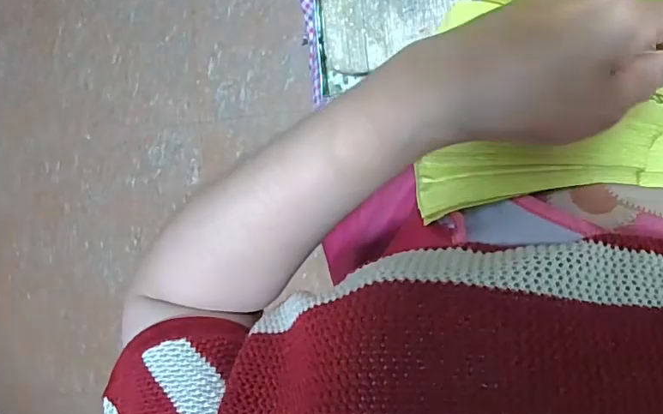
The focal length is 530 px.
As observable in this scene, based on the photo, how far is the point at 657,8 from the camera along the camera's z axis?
0.574 ft

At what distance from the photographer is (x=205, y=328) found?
0.26m

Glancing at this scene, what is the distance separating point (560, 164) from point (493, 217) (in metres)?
0.04

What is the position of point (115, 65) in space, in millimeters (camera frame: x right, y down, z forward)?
(-437, -273, 945)

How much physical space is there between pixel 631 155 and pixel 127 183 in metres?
0.97

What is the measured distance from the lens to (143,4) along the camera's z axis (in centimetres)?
90.6

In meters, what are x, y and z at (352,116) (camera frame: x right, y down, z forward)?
(0.008, -0.036, 0.208)

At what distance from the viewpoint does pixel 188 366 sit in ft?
0.80

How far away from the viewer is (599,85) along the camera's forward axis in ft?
0.60

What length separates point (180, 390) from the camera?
0.23m

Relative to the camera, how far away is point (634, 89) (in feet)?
0.63

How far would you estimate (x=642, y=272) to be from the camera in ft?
0.61

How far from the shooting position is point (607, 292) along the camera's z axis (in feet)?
0.60

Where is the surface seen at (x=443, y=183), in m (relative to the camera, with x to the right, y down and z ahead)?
(0.054, -0.011, 0.252)
